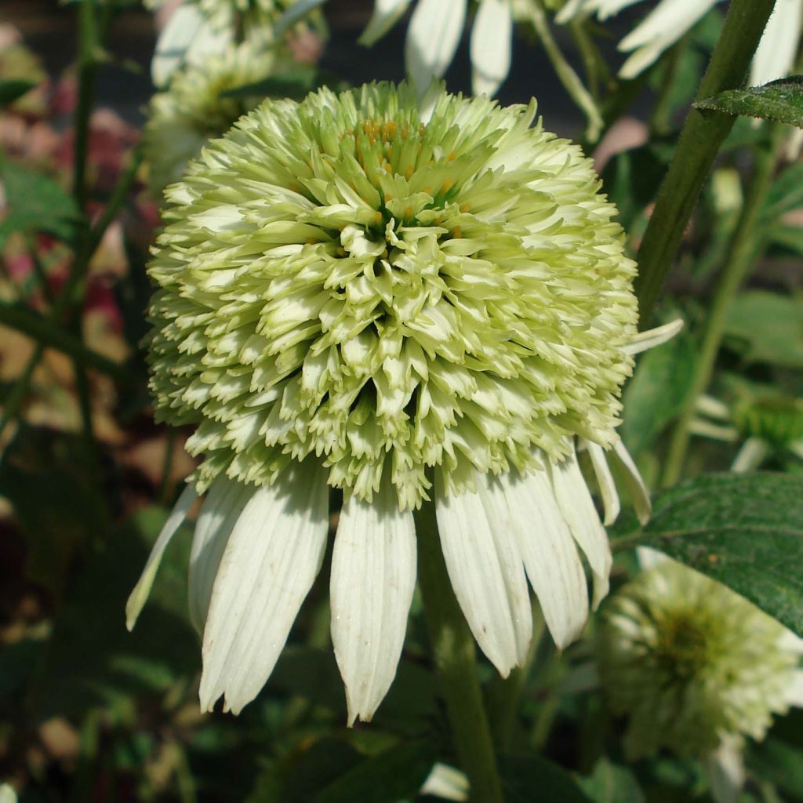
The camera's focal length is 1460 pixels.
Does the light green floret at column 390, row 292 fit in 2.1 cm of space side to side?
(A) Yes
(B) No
(B)
